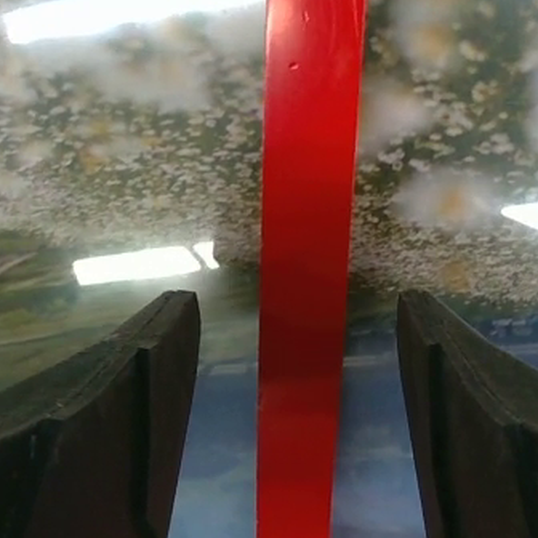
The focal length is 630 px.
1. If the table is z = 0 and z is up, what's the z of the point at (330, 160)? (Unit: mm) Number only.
19
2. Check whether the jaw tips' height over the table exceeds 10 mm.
yep
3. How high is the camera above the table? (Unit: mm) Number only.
158
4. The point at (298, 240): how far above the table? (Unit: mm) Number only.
19
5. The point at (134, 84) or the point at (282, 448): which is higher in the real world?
point at (282, 448)
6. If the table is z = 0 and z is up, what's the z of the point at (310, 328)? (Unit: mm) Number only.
19
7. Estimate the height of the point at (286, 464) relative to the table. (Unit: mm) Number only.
20
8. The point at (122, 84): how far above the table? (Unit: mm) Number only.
0
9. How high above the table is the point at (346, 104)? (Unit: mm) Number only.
19
